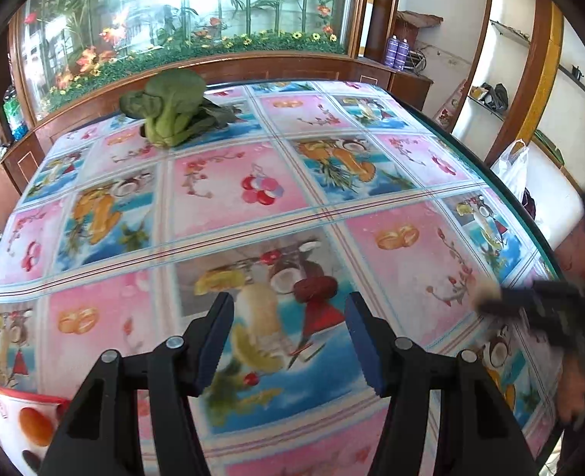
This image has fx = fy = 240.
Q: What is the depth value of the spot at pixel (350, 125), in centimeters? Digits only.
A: 33.3
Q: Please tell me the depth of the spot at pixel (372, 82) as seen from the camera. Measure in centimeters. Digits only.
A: 110.5
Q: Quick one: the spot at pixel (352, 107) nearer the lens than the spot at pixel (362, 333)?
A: no
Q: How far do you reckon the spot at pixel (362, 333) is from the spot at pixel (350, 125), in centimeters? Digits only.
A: 33.2
